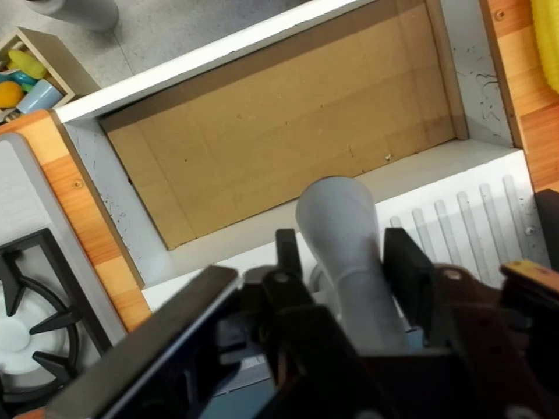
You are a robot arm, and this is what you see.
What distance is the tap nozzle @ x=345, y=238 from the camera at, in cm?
Its depth is about 17.1 centimeters.
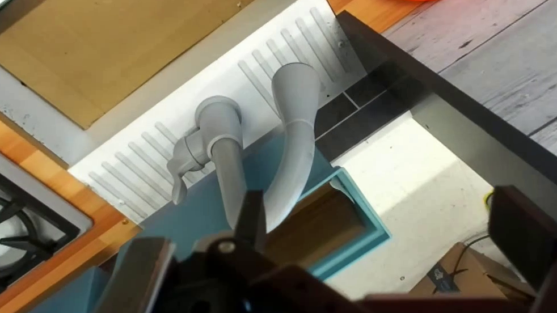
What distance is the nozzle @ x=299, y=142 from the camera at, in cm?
Its depth is about 26.8 centimeters.
